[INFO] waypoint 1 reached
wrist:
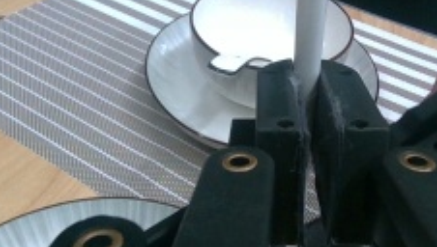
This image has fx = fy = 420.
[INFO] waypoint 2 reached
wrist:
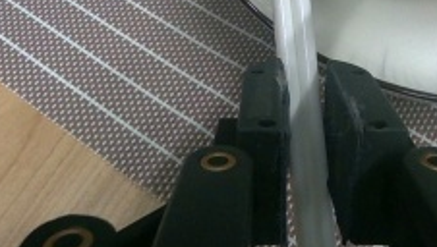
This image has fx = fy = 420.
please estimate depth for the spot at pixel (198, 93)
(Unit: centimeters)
14.4
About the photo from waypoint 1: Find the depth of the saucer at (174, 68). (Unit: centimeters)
33.4
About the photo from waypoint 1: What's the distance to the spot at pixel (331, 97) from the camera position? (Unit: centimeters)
8.7
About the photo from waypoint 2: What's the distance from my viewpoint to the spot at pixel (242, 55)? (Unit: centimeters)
14.8
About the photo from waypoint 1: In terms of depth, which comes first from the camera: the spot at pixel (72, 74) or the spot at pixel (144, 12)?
spot at pixel (72, 74)
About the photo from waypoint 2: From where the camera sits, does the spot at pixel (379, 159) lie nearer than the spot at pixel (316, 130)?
Yes
